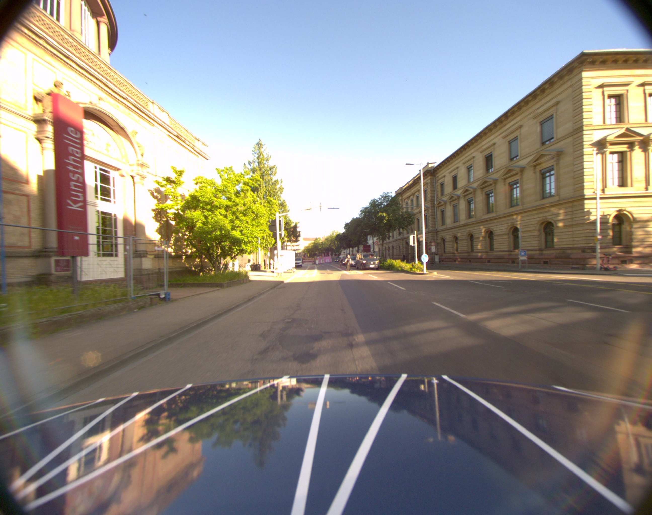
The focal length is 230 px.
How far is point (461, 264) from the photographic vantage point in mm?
32204

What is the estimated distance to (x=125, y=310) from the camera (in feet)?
21.7

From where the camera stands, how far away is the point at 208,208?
1224 centimetres

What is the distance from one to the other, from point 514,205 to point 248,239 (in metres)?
27.9

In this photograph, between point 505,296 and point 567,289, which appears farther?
point 567,289

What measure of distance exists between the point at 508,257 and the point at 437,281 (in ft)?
57.7

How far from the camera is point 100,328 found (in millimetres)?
5580

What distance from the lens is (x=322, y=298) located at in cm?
995

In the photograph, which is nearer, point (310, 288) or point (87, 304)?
point (87, 304)

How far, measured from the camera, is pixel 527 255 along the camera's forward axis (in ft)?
66.4

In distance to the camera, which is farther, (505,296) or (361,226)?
(361,226)

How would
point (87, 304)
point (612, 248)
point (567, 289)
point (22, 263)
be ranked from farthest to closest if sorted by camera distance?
point (612, 248)
point (567, 289)
point (22, 263)
point (87, 304)

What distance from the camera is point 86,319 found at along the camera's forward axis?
18.1ft

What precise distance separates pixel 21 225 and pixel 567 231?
32352 mm

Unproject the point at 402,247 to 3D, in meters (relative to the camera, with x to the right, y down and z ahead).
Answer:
(17.69, -3.01, 53.88)

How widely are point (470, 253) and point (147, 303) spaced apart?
35606 mm

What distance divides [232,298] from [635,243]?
29088 millimetres

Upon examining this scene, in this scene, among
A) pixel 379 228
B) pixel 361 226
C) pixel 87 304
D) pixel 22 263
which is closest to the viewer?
pixel 87 304

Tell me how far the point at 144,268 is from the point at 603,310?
1761 centimetres

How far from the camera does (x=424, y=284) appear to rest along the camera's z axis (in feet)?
40.3

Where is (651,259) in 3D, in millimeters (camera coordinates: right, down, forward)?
(24719, -19, 17435)

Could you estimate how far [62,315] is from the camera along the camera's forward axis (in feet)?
17.7

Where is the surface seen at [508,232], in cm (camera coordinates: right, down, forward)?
(1988, -300, 2512)
